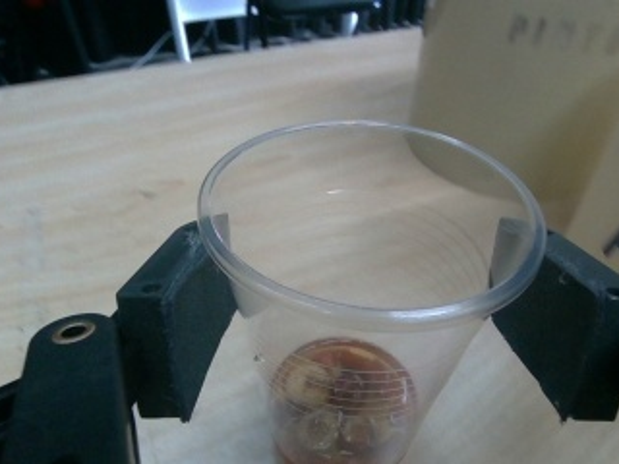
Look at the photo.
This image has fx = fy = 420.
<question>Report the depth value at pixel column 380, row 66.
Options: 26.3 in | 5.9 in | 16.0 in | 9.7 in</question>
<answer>16.0 in</answer>
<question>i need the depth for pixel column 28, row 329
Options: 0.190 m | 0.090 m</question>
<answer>0.190 m</answer>
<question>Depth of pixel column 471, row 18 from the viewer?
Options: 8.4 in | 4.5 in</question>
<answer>8.4 in</answer>
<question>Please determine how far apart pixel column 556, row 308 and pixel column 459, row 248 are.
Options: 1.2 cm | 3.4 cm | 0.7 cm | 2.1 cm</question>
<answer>3.4 cm</answer>
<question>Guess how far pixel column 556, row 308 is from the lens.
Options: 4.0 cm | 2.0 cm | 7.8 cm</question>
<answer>7.8 cm</answer>
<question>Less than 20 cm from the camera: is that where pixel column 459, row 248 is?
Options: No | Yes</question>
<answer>Yes</answer>
